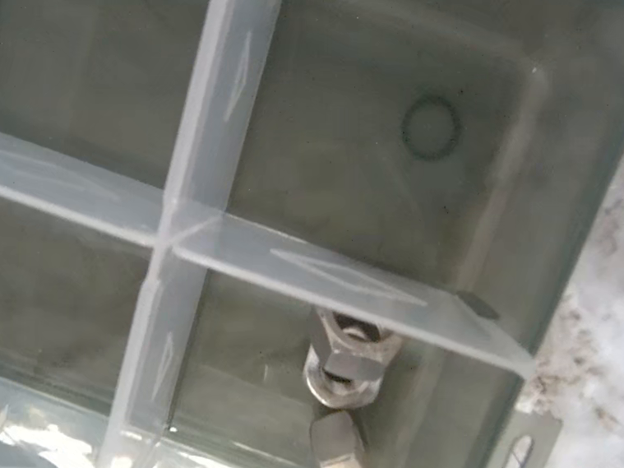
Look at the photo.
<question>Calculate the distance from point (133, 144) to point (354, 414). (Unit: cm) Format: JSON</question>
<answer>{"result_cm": 9.5}</answer>
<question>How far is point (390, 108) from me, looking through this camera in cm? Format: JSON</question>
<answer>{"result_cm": 15.3}</answer>
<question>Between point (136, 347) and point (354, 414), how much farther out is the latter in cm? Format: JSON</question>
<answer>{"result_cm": 6.0}</answer>
